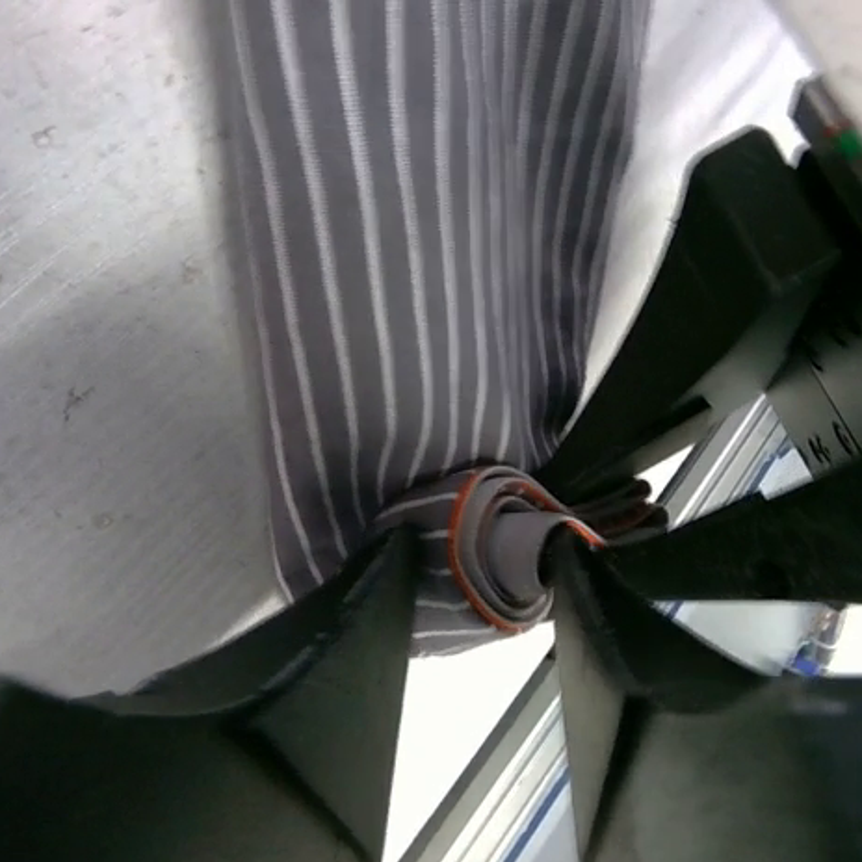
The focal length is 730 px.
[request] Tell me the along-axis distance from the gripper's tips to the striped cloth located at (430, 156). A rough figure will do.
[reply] 0.04 m.
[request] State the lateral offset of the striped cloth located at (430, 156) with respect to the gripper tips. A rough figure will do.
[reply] Left 0.01 m.
